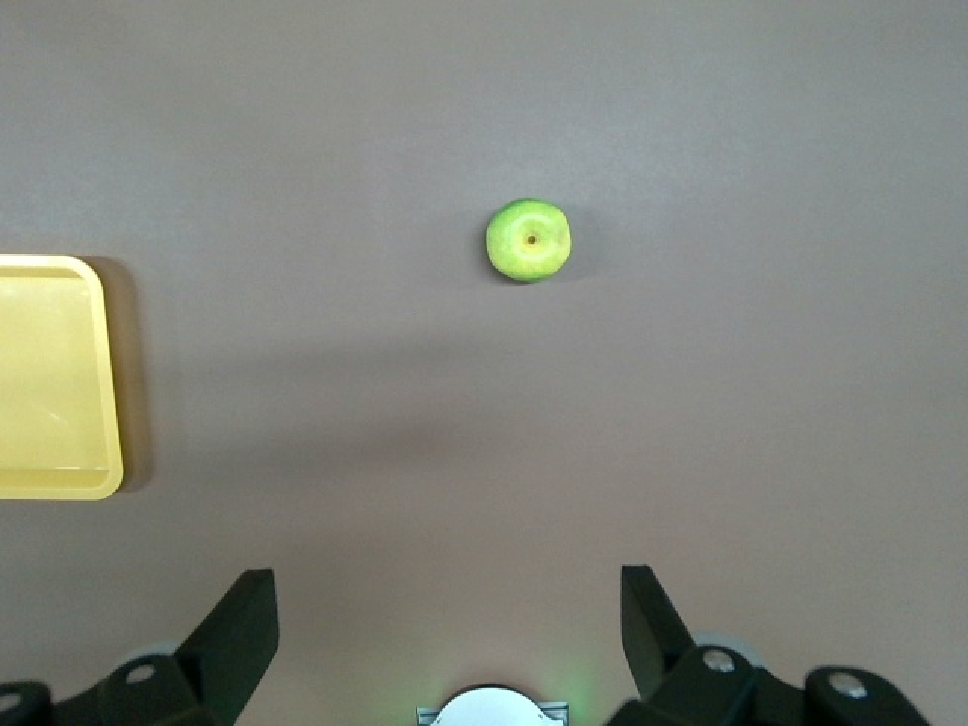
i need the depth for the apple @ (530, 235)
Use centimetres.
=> approx. 54.0 centimetres
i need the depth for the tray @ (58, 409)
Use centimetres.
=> approx. 64.4 centimetres
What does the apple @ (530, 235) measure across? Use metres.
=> approx. 0.078 metres
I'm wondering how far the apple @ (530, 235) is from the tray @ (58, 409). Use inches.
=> approx. 21.8 inches
